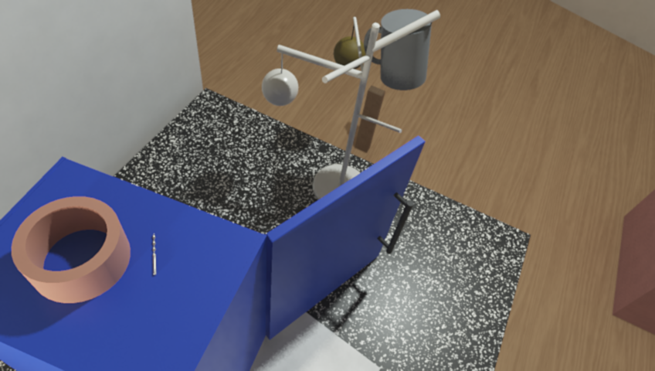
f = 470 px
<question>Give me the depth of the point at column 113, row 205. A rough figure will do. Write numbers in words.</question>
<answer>Twenty-two inches</answer>
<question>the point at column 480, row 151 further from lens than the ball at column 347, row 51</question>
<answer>Yes</answer>
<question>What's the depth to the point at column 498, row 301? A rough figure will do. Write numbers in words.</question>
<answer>Thirty-seven inches</answer>
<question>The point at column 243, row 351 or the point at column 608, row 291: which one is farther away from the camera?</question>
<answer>The point at column 608, row 291</answer>
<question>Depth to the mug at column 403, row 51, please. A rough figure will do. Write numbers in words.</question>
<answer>Thirty inches</answer>
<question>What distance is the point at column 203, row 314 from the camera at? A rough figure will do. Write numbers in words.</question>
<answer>Nineteen inches</answer>
